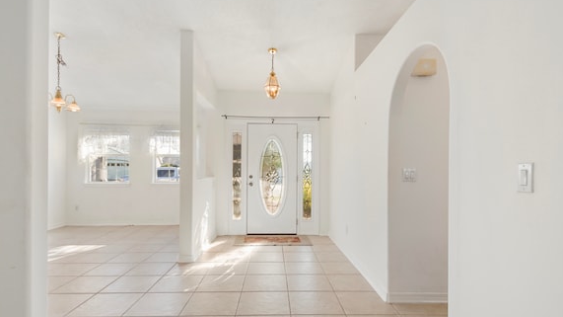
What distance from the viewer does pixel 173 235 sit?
18.5 feet

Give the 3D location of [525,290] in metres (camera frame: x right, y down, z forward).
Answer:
(0.92, 0.50, 1.22)

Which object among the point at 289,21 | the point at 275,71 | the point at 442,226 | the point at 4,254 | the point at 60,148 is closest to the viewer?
the point at 4,254

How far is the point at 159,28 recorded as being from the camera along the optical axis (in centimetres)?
382

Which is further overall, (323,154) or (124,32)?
(323,154)

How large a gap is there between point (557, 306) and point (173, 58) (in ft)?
15.9

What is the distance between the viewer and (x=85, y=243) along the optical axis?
501 cm

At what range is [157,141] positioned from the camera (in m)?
6.68

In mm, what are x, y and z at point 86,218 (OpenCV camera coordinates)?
(-3954, 1219, 6525)

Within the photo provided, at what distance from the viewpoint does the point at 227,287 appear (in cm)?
313

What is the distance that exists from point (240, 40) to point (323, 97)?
7.05 feet

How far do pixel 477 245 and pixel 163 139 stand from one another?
6221 millimetres

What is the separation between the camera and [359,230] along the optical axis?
3.71 metres

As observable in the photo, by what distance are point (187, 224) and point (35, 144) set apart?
2.77m

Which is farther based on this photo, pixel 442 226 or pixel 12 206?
pixel 442 226

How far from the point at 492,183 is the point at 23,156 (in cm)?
194

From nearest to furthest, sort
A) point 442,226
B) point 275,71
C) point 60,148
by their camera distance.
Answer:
1. point 442,226
2. point 275,71
3. point 60,148

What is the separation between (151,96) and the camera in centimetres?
612

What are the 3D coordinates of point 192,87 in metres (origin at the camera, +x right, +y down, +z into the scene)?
(-1.09, -0.87, 3.98)

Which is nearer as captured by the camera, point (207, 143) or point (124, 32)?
point (124, 32)

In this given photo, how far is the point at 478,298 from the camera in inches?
59.8

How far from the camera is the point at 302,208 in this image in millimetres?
5780

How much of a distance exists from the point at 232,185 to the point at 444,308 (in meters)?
3.86
